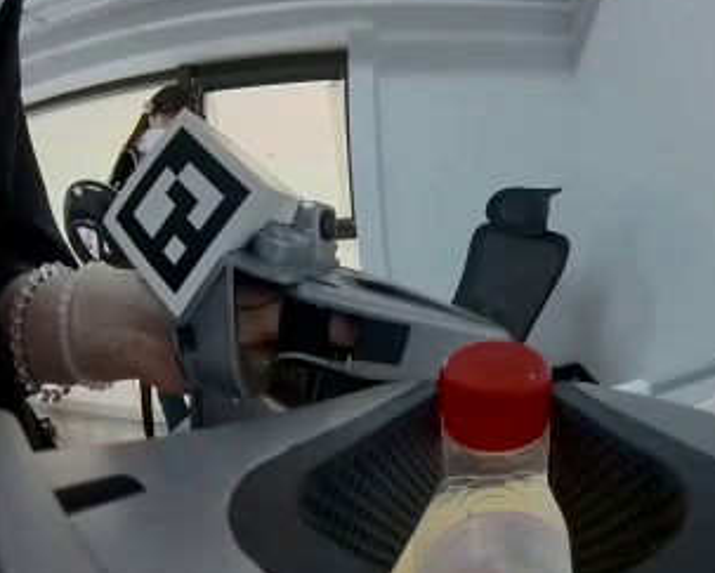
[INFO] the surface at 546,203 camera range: 37.7 inches
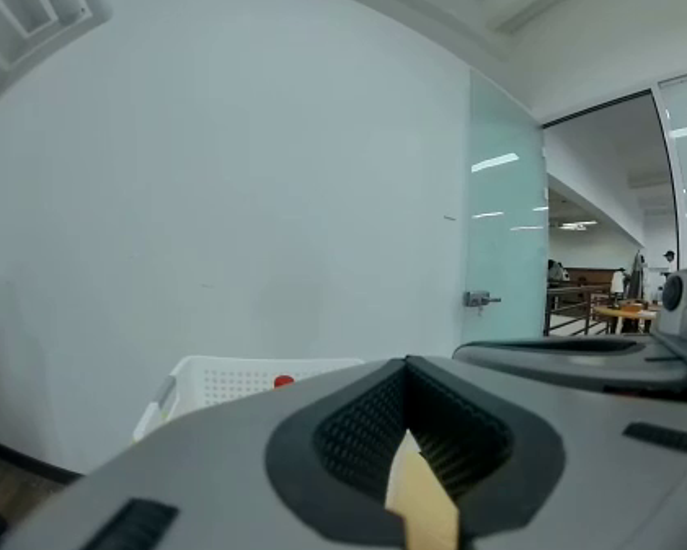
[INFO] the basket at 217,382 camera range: 18.8 inches
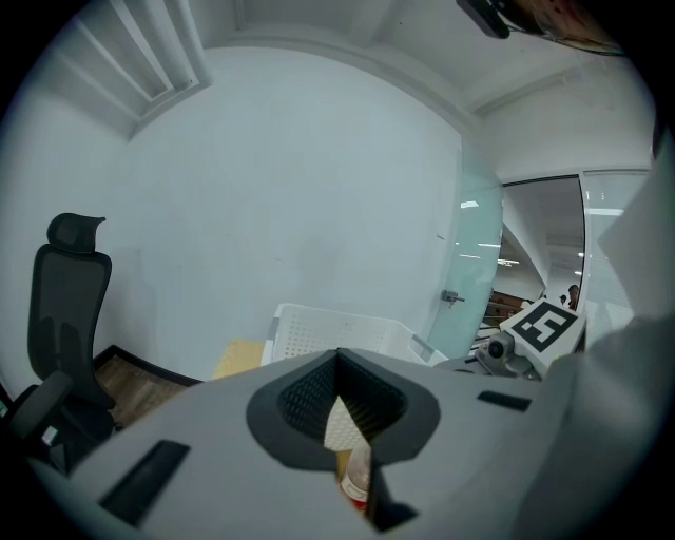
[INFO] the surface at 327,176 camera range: 31.4 inches
